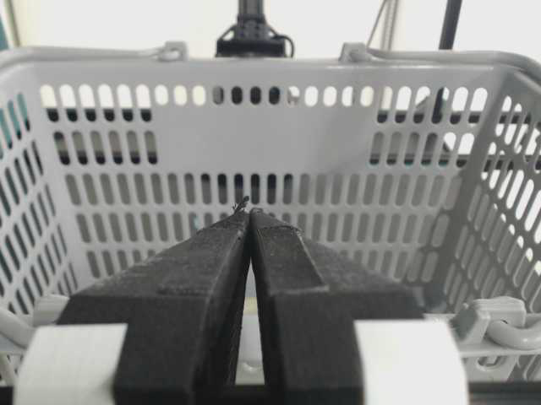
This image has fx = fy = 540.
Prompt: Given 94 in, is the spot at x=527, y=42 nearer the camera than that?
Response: yes

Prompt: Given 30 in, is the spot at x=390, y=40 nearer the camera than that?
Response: no

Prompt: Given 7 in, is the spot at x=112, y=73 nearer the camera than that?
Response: no

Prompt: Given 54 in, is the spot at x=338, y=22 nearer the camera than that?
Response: yes

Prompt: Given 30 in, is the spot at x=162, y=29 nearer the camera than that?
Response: no

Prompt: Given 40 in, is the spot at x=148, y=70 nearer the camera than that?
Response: yes

